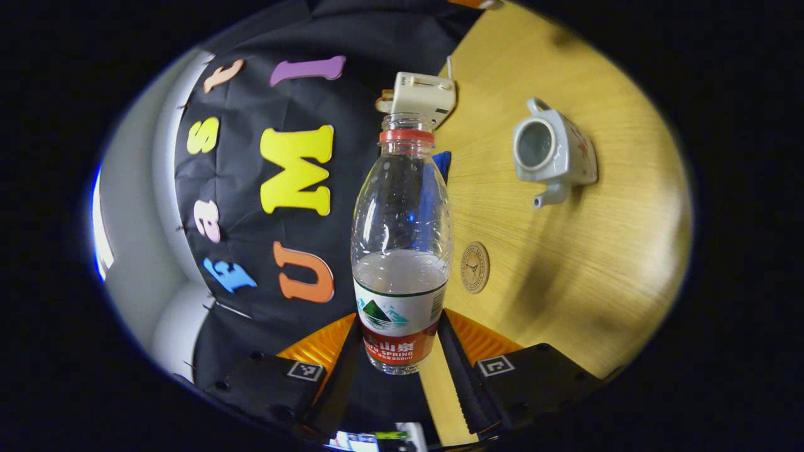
I'm curious how wide the bottle is.
=> approximately 53mm
The bottle is how far from the camera?
=> approximately 96mm
